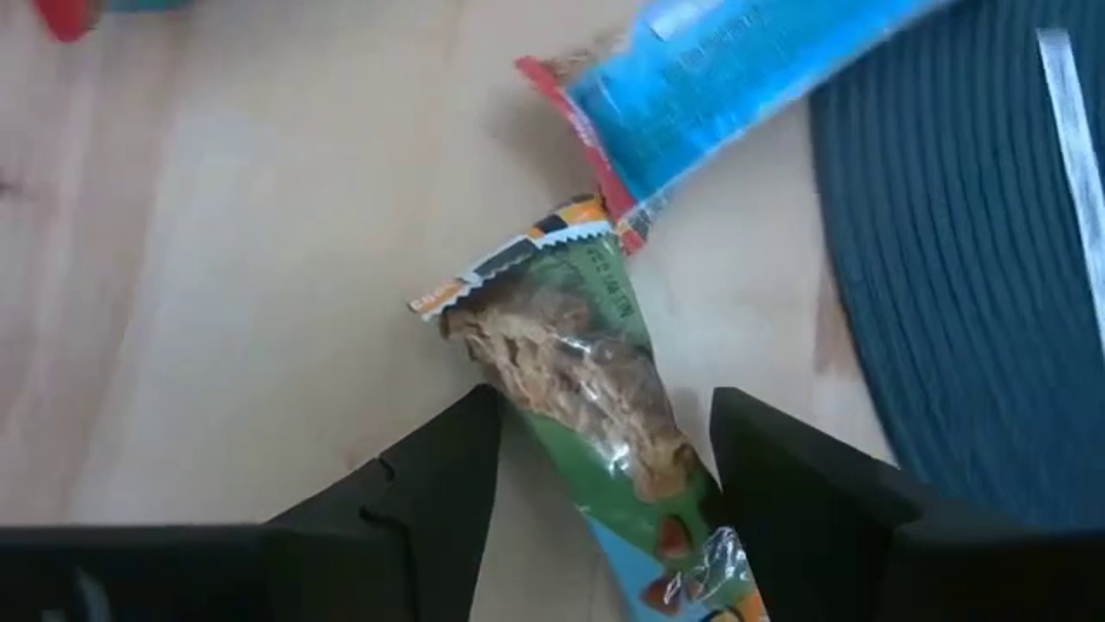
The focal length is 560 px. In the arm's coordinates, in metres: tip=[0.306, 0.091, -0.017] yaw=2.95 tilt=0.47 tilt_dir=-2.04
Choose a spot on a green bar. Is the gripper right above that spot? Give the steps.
Green bar: pixel (587, 374)
Going straight down, the gripper lands at: (610, 409)
Offset right in the image ≈ -0.008 m
Offset up in the image ≈ 0.007 m
Image right, in the arm's axes = (cos(yaw), sin(yaw)) = (cos(2.95), sin(2.95)) = (-0.982, 0.190)
Image up, in the arm's axes = (-sin(yaw), cos(yaw)) = (-0.190, -0.982)
Move = offset right × image right + offset up × image up = -0.008 × (-0.982, 0.190) + 0.007 × (-0.190, -0.982) = (0.007, -0.008) m
New position = tip + move = (0.306, 0.091) + (0.007, -0.008) = (0.313, 0.083) m
Distance to move = √(0.007² + (-0.008)²) = 0.011 m
Lined up (within 0.02 m)? 0.011 < 0.02, so yes
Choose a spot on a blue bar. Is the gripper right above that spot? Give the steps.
Blue bar: pixel (743, 69)
Going straight down, the gripper lands at: (610, 409)
Offset right in the image ≈ 0.022 m
Offset up in the image ≈ 0.063 m
Image right, in the arm's axes = (cos(yaw), sin(yaw)) = (cos(2.95), sin(2.95)) = (-0.982, 0.190)
Image up, in the arm's axes = (-sin(yaw), cos(yaw)) = (-0.190, -0.982)
Move = offset right × image right + offset up × image up = 0.022 × (-0.982, 0.190) + 0.063 × (-0.190, -0.982) = (-0.034, -0.058) m
New position = tip + move = (0.306, 0.091) + (-0.034, -0.058) = (0.272, 0.033) m
Distance to move = √((-0.034)² + (-0.058)²) = 0.067 m
Lined up (within 0.02 m)? 0.067 ≥ 0.02, so no
